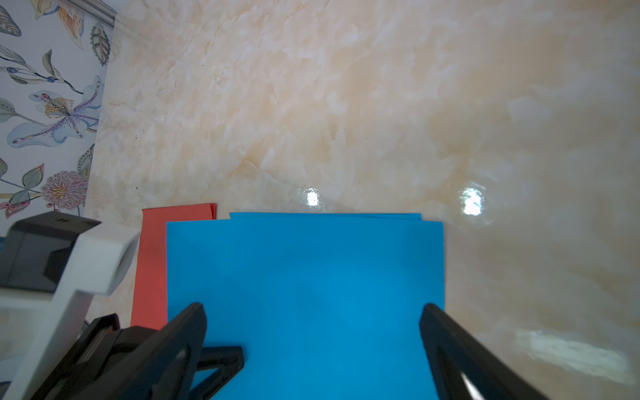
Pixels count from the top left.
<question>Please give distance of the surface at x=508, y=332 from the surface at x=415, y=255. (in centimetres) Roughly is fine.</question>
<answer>about 6cm</answer>
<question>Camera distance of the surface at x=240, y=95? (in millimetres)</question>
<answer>about 278mm</answer>
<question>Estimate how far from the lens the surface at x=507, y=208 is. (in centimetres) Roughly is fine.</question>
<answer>about 13cm</answer>
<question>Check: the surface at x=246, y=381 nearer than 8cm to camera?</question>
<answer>nope</answer>
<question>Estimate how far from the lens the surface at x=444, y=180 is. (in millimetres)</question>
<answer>about 148mm</answer>
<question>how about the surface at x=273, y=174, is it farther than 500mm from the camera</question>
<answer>nope</answer>
